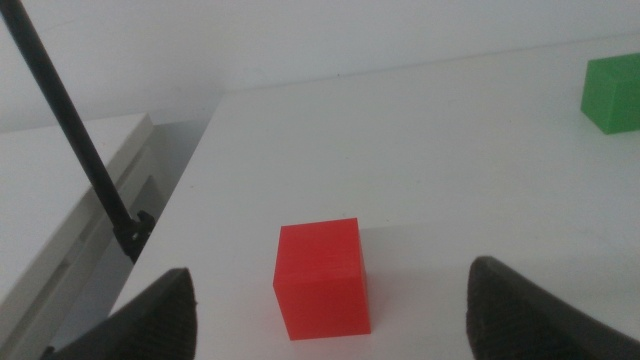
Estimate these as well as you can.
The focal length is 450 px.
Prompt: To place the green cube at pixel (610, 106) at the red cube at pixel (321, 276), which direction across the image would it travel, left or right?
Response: Left.

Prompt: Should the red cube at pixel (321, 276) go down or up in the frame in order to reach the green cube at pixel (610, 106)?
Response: Up.

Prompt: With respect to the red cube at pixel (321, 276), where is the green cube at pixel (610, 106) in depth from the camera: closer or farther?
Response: Farther.

